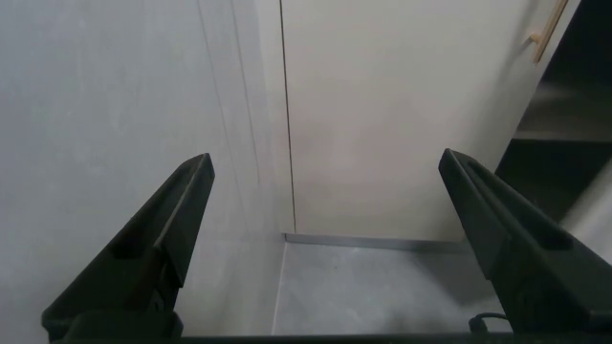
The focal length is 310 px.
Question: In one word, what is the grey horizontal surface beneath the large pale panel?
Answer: Floor

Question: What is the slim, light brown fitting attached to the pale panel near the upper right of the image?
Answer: It is a handle.

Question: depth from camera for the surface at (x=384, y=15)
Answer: Roughly 16.9 inches from the viewpoint.

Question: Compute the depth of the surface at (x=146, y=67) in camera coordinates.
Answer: 7.2 inches, roughly.

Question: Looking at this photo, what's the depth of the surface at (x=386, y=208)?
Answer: Its depth is about 27.3 inches.

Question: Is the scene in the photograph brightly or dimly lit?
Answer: The scene is dimly lit.

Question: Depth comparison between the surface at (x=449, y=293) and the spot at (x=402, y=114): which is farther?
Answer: The surface at (x=449, y=293) is the more distant one.

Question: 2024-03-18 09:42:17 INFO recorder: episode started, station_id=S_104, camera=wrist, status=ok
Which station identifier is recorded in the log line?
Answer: The identifier is S_104.

